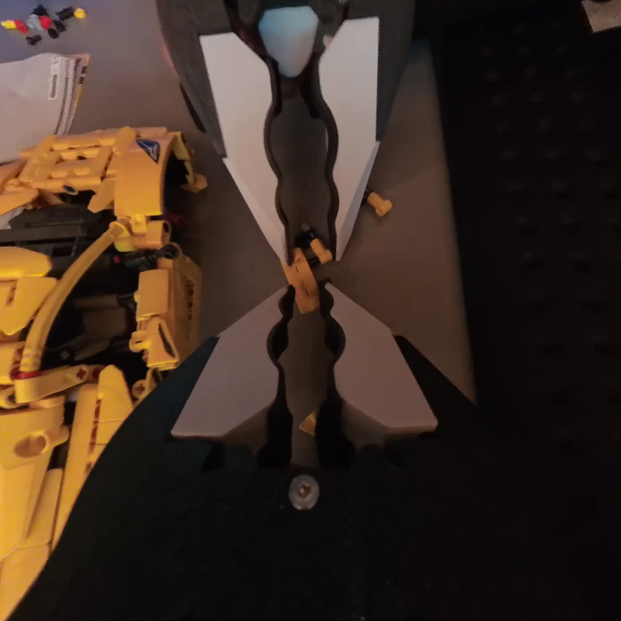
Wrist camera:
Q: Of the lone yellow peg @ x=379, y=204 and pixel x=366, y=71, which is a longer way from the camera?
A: the lone yellow peg @ x=379, y=204
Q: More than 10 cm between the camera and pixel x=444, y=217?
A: yes
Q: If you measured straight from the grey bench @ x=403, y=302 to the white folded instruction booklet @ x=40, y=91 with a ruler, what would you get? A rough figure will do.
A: 35 cm
